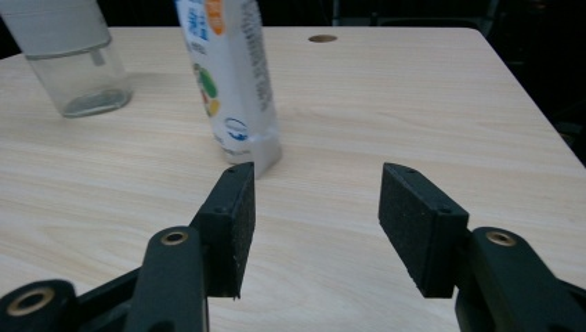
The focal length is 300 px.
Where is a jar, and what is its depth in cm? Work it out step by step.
Location: (69, 56)
Endpoints: (31, 67), (108, 32)
Apparent span = sqrt((108 - 31)^2 + (67 - 32)^2) = 85 px
True span ≈ 7.9 cm
Depth = focal length * true span / apparent span = 300 * 7.9 / 85 = 27.9 cm
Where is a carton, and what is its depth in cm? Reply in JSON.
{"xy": [231, 76], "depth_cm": 17.2}
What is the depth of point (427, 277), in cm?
7.3
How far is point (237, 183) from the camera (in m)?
0.086
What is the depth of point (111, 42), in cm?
31.8
